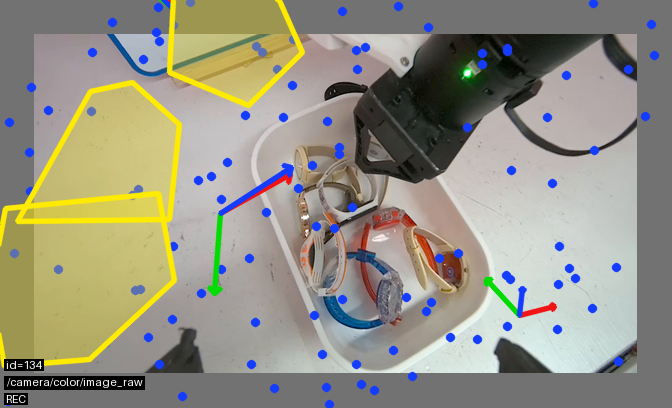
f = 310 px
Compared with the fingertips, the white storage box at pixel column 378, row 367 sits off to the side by 1.1 inches right.
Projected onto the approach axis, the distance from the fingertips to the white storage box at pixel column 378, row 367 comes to 3.7 inches.
